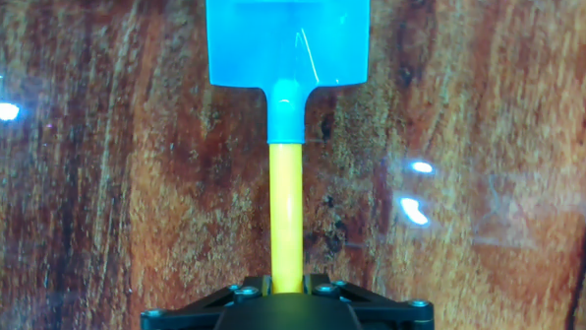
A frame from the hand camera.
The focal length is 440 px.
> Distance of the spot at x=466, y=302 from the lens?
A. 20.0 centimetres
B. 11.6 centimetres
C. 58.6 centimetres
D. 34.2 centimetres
D
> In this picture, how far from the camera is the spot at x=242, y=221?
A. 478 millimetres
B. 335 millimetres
B
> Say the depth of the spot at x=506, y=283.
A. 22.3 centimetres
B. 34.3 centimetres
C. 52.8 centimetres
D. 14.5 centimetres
B
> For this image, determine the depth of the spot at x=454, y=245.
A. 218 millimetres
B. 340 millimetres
B
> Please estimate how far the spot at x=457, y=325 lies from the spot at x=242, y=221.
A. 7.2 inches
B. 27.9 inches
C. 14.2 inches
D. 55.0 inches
A
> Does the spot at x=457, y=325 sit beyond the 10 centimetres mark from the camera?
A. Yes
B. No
A
